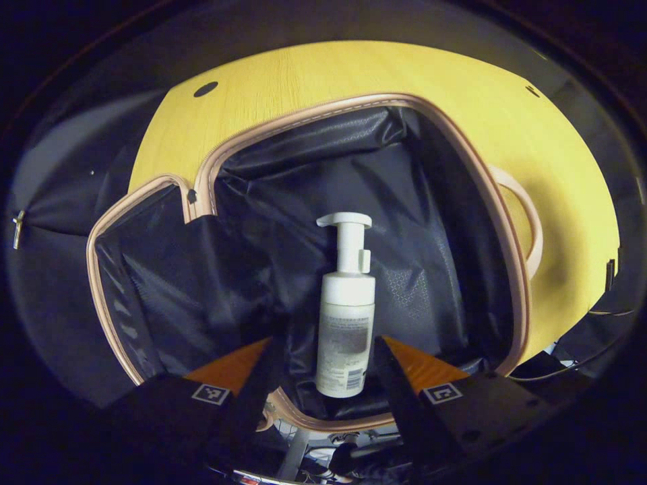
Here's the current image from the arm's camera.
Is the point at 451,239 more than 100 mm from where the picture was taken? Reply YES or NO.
YES
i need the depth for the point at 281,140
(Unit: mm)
Approx. 172 mm
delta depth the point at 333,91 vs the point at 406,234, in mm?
Approx. 49 mm
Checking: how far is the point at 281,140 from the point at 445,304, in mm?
Approx. 232 mm
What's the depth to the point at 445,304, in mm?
Approx. 181 mm
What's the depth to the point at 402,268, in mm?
Approx. 191 mm
